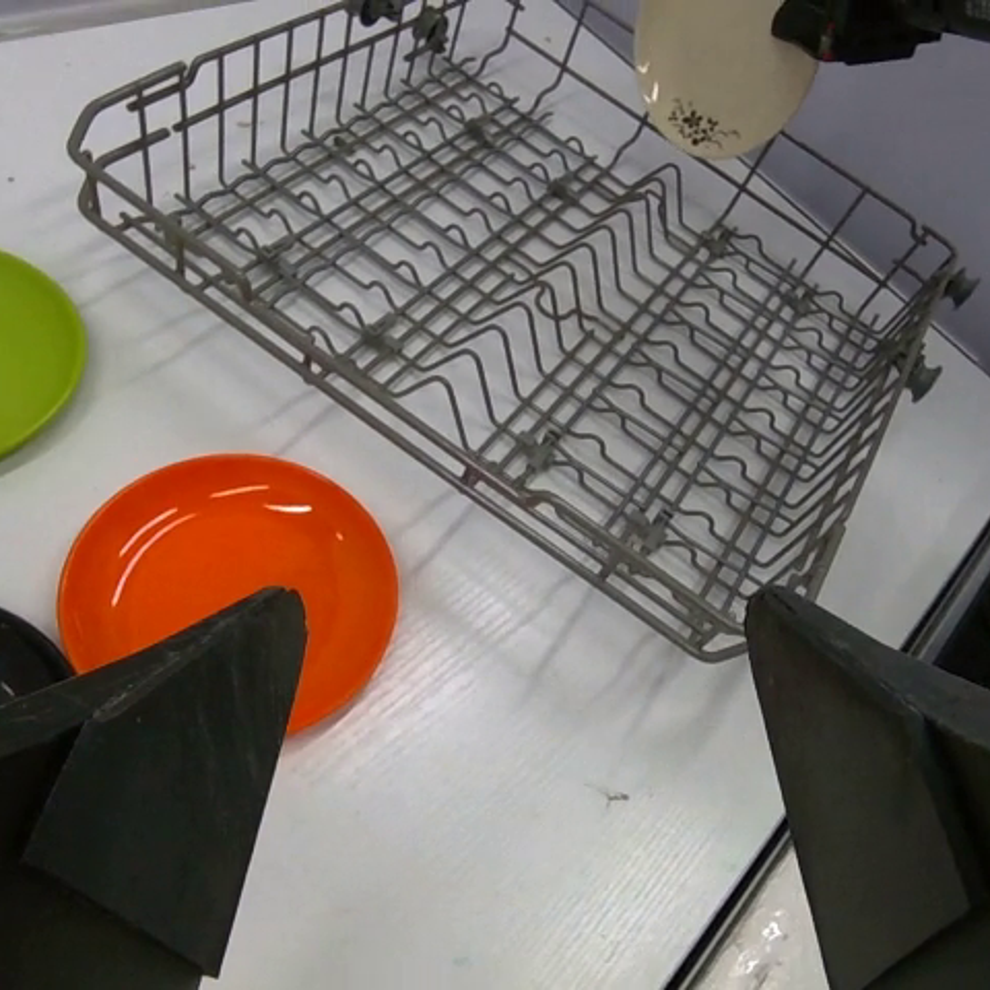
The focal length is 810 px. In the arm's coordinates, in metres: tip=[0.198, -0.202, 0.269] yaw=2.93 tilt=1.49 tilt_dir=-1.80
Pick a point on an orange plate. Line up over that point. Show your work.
Orange plate: pixel (209, 531)
Where the gripper would land: (371, 862)
Gap right in the image: about -0.100 m
Gap up in the image: about 0.147 m
Image right, in the arm's axes = (cos(yaw), sin(yaw)) = (cos(2.93), sin(2.93)) = (-0.978, 0.210)
Image up, in the arm's axes = (-sin(yaw), cos(yaw)) = (-0.210, -0.978)
Move = gap right * image right + gap up * image up = -0.100 * (-0.978, 0.210) + 0.147 * (-0.210, -0.978) = (0.067, -0.165) m
New position = tip + move = (0.198, -0.202) + (0.067, -0.165) = (0.265, -0.367) m
Distance to move = sqrt(0.067^2 + (-0.165)^2) = 0.178 m
Lined up already (within 0.02 m)? 0.178 >= 0.02, so no
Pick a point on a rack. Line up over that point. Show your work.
Rack: pixel (648, 359)
Where the gripper would land: (371, 862)
Gap right in the image: about 0.148 m
Gap up in the image: about 0.334 m
Image right, in the arm's axes = (cos(yaw), sin(yaw)) = (cos(2.93), sin(2.93)) = (-0.978, 0.210)
Image up, in the arm's axes = (-sin(yaw), cos(yaw)) = (-0.210, -0.978)
Move = gap right * image right + gap up * image up = 0.148 * (-0.978, 0.210) + 0.334 * (-0.210, -0.978) = (-0.215, -0.296) m
New position = tip + move = (0.198, -0.202) + (-0.215, -0.296) = (-0.017, -0.498) m
Distance to move = sqrt((-0.215)^2 + (-0.296)^2) = 0.366 m
Lined up already (within 0.02 m)? 0.366 >= 0.02, so no
